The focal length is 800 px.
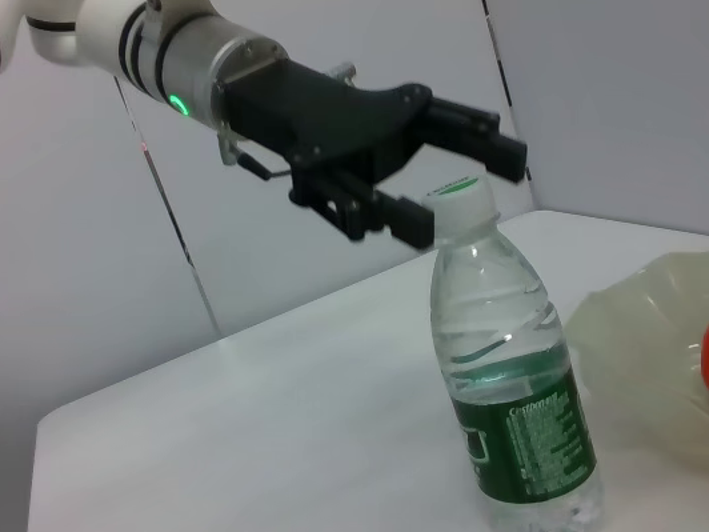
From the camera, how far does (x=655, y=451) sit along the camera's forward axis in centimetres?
43.9

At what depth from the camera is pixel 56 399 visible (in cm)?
84.2

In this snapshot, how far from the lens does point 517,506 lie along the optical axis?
0.38m

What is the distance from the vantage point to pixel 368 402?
60.9 centimetres

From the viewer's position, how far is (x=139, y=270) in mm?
841

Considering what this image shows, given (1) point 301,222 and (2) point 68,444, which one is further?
(1) point 301,222

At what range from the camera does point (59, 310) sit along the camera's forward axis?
825mm

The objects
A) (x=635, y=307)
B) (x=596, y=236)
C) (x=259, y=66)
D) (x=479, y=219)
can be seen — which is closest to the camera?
(x=479, y=219)

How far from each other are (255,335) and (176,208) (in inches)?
6.11

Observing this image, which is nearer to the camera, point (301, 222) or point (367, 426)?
point (367, 426)

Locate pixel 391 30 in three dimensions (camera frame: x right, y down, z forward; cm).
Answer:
(3.9, -25.2, 86.7)

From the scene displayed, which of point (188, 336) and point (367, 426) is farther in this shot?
point (188, 336)

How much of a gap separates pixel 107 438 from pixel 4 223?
245 millimetres

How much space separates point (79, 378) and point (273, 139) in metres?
0.54

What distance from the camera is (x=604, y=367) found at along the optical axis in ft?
1.45

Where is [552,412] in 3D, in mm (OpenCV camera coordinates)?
(90, 67, 369)

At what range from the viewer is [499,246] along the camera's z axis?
0.37 meters

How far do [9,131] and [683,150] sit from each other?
0.62m

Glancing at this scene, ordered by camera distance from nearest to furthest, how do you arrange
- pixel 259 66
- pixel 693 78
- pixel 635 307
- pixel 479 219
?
pixel 479 219 < pixel 259 66 < pixel 635 307 < pixel 693 78

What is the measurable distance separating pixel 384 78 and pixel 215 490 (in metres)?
0.50

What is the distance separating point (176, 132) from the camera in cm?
82.6

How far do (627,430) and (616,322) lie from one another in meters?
0.07

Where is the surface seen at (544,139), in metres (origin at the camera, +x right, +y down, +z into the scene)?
(0.209, -0.140, 0.891)
